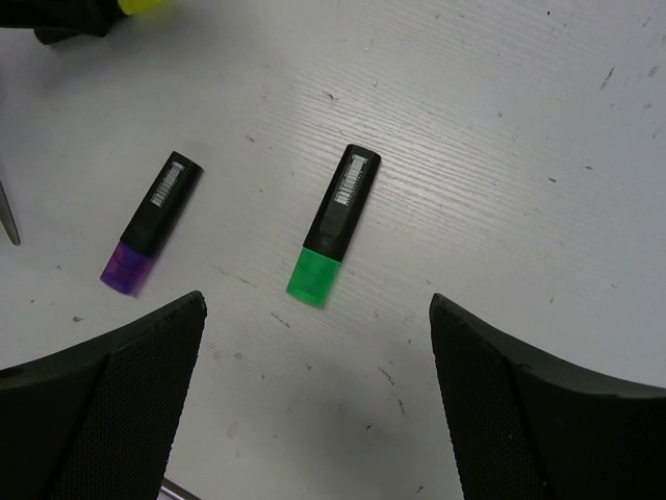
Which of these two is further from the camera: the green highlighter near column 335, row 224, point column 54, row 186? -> My answer is point column 54, row 186.
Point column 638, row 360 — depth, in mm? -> Maybe 242 mm.
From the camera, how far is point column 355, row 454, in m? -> I'd estimate 0.27 m.
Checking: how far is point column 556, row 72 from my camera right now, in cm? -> About 25 cm.
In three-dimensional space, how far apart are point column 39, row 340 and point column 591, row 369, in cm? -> Looks like 39 cm.
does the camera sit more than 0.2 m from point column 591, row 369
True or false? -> True.
